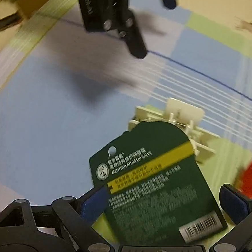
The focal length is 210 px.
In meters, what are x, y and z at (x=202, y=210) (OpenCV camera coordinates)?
(0.052, 0.060, 0.136)

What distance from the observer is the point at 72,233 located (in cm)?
6.6

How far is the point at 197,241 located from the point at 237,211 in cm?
5.3

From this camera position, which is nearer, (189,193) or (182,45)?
(189,193)

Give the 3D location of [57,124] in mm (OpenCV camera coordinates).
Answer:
(-67, -2, 201)

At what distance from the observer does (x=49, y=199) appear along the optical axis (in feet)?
0.57

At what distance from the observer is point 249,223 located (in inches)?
2.47

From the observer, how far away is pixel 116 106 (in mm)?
212

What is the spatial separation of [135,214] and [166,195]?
2.8cm

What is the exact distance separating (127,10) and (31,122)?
13.6 cm

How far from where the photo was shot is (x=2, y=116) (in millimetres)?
201

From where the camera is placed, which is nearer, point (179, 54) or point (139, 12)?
point (179, 54)

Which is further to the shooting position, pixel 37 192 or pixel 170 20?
pixel 170 20

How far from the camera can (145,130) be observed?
160 millimetres

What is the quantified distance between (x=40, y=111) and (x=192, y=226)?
17.3 cm

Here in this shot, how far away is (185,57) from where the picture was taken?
24.3cm

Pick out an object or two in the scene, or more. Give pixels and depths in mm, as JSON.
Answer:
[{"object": "dark green lip-salve card", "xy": [159, 180], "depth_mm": 148}]

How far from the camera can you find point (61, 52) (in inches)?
9.24
